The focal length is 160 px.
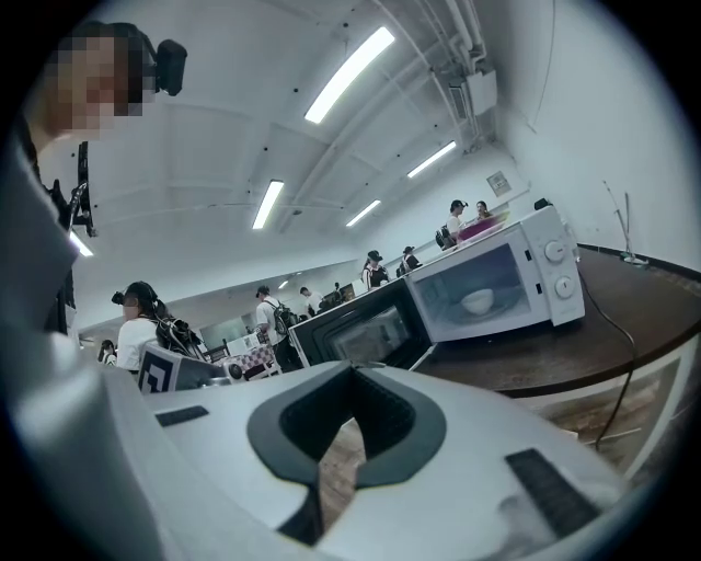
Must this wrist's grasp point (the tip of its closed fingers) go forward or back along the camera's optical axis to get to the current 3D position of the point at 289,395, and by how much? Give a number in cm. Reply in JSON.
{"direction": "back", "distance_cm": 4.4}

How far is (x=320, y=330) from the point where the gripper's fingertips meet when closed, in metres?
0.234

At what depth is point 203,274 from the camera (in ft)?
9.816

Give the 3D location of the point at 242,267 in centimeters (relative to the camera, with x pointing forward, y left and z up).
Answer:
(354.0, 265.9, 25.2)

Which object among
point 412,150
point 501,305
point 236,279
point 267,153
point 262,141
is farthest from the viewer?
point 236,279

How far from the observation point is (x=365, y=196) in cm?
423.3

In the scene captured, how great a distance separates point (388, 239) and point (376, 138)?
8.988 ft

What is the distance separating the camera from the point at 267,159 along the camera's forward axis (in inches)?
89.16

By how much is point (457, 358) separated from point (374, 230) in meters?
4.936

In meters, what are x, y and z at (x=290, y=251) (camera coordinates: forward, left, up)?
(4.291, 1.693, 0.731)

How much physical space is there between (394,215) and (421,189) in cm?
103.7

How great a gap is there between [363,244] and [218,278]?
4131 millimetres

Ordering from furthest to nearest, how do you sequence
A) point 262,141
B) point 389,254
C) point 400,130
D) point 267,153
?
1. point 389,254
2. point 400,130
3. point 267,153
4. point 262,141

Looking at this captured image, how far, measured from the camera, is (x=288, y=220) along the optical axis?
151.87 inches

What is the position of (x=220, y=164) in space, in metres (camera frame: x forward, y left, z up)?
(1.891, 2.102, 1.802)

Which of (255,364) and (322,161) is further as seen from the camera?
(322,161)

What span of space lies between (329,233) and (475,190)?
421.0 cm

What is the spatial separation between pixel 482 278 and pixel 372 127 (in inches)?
128.90

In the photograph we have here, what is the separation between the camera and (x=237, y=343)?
7.244 feet

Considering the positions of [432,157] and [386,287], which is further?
[432,157]

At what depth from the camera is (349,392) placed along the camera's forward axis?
0.096m

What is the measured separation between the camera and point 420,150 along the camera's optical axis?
9.932 ft

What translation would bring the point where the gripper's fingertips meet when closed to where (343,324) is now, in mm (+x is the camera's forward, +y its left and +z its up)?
(252, 15, -50)

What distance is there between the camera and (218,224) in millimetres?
2990

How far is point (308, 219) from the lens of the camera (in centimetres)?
425.6

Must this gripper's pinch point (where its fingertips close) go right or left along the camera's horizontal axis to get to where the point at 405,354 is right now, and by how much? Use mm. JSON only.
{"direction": "right", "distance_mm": 151}

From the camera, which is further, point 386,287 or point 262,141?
point 262,141
